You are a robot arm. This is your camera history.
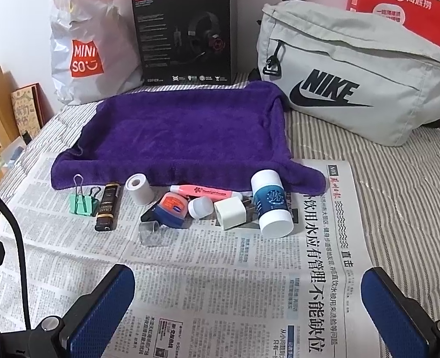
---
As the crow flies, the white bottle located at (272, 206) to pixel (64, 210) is 29.3 cm.
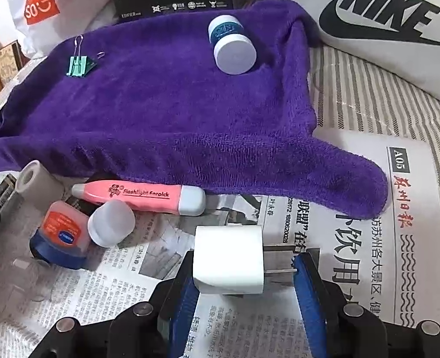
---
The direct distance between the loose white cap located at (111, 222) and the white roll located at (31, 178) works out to 8.3 cm.
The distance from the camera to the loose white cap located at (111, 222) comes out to 13.6 cm.
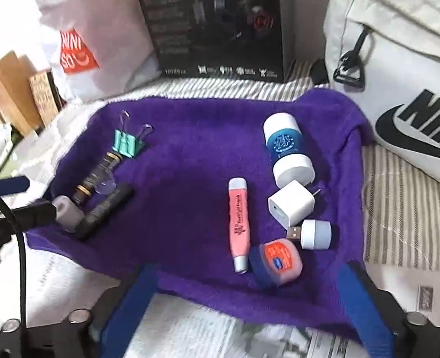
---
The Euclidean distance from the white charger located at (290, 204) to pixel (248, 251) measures 5.0 cm.
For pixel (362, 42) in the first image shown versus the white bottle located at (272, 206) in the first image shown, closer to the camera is the white bottle located at (272, 206) in the first image shown.
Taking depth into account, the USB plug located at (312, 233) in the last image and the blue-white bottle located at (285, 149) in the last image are 7.8 cm apart.
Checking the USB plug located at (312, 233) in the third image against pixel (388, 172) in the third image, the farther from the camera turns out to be pixel (388, 172) in the third image.
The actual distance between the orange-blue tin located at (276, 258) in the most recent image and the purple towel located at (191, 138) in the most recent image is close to 18.4 cm.
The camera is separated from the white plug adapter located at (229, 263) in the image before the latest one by 10.3 cm.
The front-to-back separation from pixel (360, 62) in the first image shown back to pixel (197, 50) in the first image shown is 17.0 cm.
